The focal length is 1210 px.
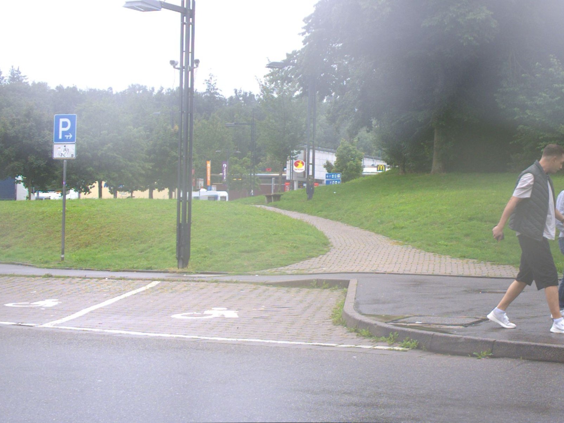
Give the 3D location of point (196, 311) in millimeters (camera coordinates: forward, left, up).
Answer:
(16298, 1152, -1343)

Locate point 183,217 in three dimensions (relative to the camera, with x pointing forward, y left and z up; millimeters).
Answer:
(28744, 2354, -135)

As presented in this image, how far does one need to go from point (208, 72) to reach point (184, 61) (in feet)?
1.64

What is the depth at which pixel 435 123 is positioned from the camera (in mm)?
49444

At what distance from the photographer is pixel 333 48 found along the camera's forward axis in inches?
1742

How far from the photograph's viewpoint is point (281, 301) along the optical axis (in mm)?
17347

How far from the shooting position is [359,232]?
1192 inches

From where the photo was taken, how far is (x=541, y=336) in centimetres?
1193

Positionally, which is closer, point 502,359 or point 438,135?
point 502,359

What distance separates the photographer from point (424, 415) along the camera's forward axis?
27.6 feet

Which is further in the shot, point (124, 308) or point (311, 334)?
point (124, 308)

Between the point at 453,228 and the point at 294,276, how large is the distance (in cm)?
836

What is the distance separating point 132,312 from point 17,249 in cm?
1310

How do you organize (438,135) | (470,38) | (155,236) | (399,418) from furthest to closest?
(438,135), (470,38), (155,236), (399,418)

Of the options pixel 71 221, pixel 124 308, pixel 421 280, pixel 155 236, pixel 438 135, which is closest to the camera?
pixel 124 308

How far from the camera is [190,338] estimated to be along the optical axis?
1333 cm

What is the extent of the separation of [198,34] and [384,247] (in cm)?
616

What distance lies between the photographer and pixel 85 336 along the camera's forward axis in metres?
13.5

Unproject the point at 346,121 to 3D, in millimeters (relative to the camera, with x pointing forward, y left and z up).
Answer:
(57024, -3043, 4224)

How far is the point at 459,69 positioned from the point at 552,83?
558 centimetres

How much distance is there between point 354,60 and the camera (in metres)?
54.9

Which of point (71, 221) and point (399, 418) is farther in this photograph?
point (71, 221)

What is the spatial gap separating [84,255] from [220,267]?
436cm
